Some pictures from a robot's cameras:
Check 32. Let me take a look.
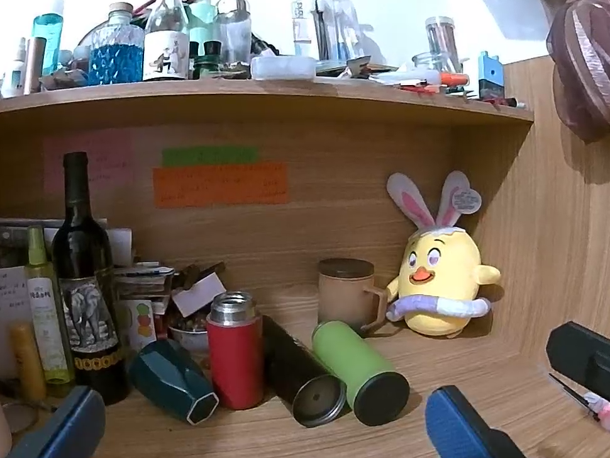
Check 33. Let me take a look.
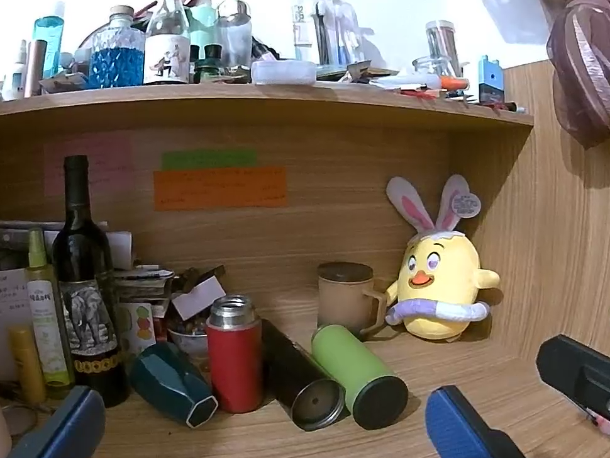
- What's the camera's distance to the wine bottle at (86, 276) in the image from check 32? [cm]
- Approximately 38 cm.
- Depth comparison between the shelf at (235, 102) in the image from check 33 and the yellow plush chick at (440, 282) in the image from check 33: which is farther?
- The yellow plush chick sits farther back.
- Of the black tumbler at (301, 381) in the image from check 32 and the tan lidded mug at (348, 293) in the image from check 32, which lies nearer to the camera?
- The black tumbler, I think.
